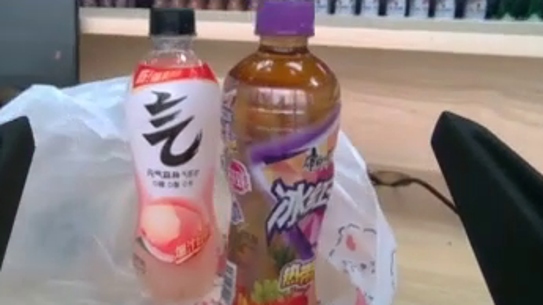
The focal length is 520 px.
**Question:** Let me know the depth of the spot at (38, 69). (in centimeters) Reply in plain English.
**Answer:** Depth: 55.4 cm.

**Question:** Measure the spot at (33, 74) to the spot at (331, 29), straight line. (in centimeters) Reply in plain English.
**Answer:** About 33.0 cm.

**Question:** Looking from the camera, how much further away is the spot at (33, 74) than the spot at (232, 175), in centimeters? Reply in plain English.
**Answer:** 27.2 cm farther.

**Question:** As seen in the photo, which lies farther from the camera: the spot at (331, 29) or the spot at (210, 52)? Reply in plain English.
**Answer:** The spot at (210, 52) lies farther out.

